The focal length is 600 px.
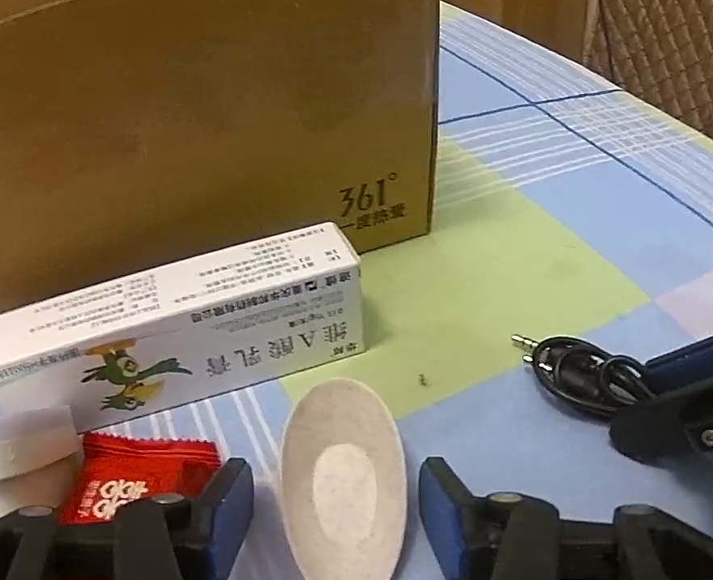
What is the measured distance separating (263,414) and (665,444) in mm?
125

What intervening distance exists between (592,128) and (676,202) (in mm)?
84

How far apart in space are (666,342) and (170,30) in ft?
0.654

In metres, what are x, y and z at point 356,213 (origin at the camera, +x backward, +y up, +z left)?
(-0.236, 0.030, 0.000)

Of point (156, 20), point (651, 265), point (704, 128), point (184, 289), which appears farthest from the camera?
point (704, 128)

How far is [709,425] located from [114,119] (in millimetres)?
188

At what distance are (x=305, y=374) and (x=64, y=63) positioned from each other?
126mm

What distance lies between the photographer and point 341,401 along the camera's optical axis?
0.519 ft

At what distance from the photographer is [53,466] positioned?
0.136m

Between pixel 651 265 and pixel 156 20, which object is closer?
pixel 156 20

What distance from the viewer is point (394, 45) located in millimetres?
195

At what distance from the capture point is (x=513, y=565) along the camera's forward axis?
7.7cm

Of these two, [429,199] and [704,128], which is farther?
[704,128]

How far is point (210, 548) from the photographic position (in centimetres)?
9.7

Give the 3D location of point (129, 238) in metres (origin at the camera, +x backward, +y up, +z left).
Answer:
(-0.197, 0.019, 0.078)

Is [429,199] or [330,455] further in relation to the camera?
[429,199]

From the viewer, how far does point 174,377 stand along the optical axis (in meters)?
0.186

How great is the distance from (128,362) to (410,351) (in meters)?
0.095

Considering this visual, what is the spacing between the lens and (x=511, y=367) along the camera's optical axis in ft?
0.656

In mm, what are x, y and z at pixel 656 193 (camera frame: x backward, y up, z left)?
(-283, 51, -155)

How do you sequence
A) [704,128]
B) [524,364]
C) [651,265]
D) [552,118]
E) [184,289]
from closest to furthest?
1. [184,289]
2. [524,364]
3. [651,265]
4. [552,118]
5. [704,128]

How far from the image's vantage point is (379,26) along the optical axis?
7.40 inches

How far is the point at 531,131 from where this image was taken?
33.4cm
